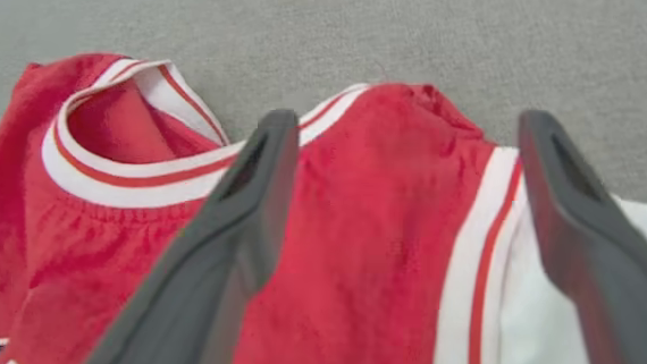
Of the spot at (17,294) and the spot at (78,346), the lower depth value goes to the spot at (78,346).
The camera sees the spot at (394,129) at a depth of 19.7 centimeters.
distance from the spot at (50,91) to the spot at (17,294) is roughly 9.3 centimeters
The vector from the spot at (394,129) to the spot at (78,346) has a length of 11.7 centimeters.
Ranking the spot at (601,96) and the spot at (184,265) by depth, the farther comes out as the spot at (601,96).
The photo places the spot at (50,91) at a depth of 25.7 centimeters.
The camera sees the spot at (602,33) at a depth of 25.5 centimeters.
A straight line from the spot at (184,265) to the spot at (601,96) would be 21.6 centimeters long.
